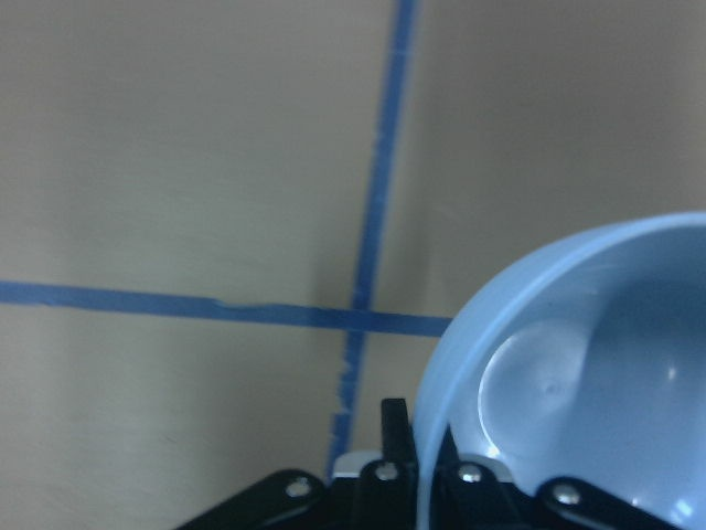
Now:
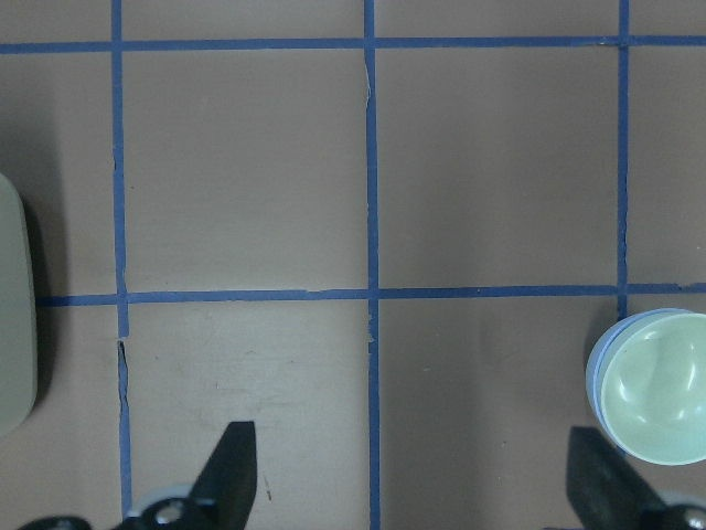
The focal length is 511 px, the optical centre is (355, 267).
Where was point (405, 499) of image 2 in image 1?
out of view
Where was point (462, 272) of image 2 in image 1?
hidden
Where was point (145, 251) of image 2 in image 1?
out of view
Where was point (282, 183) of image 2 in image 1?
[172, 54]
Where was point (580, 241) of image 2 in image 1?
out of view
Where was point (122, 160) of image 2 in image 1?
out of view
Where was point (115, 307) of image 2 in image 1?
out of view
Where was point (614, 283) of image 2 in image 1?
out of view
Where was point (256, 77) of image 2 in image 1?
out of view
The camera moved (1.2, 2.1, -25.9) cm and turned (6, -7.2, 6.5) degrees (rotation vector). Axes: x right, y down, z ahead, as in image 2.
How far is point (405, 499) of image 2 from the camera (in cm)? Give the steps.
In image 1: out of view, so can't triangulate
Depth: about 50.3 cm
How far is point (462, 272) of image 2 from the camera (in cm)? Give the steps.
In image 1: hidden, so can't triangulate
Depth: about 49.6 cm
